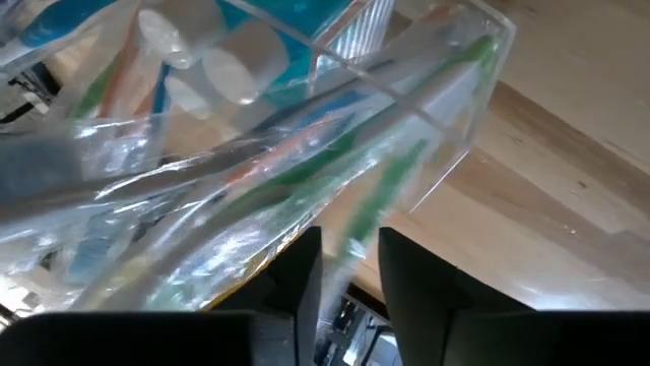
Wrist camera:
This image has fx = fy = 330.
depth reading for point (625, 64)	13.1 centimetres.
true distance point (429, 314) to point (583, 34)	13.5 centimetres.
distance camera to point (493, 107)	17.5 centimetres.
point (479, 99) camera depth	17.6 centimetres.
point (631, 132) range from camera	14.8 centimetres.
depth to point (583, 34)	13.0 centimetres.
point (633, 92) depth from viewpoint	13.6 centimetres.
